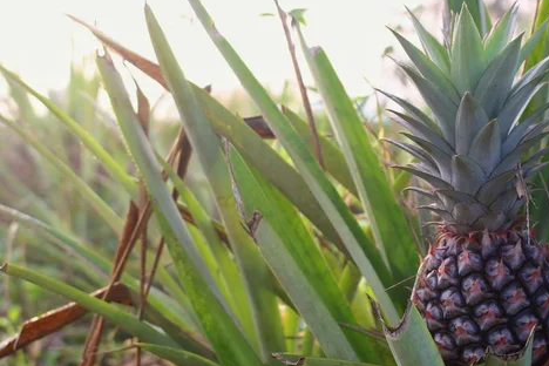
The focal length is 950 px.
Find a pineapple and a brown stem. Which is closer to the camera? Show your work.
Pineapple: at (480, 191), depth ≈ 70.7 cm
Brown stem: at (300, 85), depth ≈ 83.5 cm
Depths: 70.7 < 83.5
Answer: pineapple
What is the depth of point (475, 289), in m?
0.69
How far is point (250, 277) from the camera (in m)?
0.80
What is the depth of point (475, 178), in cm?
70.5
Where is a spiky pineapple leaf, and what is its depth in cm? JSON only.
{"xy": [224, 208], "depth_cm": 78.2}
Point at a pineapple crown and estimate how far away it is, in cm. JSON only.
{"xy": [475, 121], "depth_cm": 69.0}
